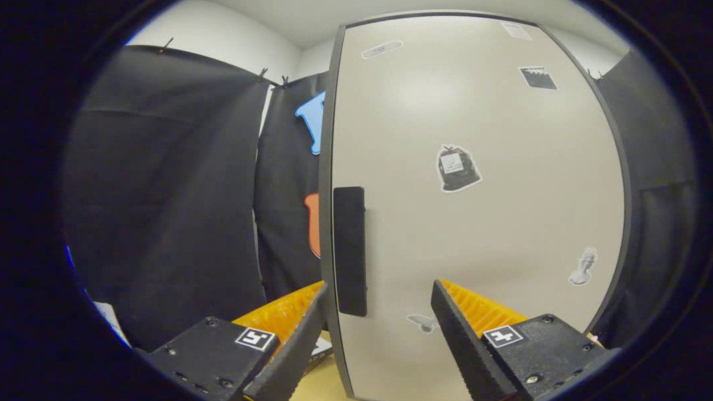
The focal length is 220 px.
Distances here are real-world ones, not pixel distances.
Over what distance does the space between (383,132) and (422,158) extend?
5.8 cm

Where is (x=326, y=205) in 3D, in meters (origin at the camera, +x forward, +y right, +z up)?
(0.251, -0.036, -0.007)

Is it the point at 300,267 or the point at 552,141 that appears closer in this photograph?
the point at 552,141

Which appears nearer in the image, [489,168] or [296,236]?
[489,168]

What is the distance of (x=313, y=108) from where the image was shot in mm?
896

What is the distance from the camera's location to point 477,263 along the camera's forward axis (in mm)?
179

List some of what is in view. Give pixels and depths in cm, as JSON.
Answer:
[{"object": "cabinet door", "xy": [473, 210], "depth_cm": 18.4}, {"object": "door handle", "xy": [350, 250], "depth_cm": 21.3}]

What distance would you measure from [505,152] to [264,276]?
109.7 cm

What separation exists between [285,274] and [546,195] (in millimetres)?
994

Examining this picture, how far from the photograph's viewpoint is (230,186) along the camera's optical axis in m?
0.80

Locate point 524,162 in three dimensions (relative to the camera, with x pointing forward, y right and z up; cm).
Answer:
(16.1, 16.7, 4.5)

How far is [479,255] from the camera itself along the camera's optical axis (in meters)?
0.18

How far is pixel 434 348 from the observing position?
0.618 ft

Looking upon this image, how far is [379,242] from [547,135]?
232 mm

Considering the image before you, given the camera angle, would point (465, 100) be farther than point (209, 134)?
No

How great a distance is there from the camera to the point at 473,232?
183mm

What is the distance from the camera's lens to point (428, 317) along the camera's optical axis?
195 mm

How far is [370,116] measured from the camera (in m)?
0.23
